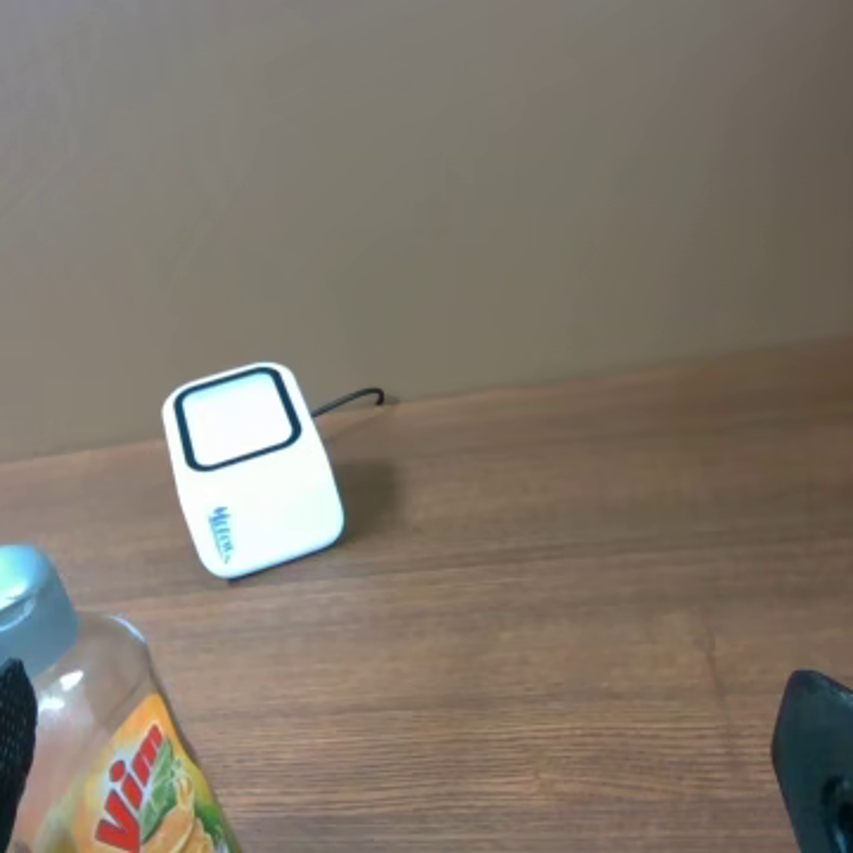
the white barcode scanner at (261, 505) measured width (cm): 8.7
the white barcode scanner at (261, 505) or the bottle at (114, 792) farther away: white barcode scanner
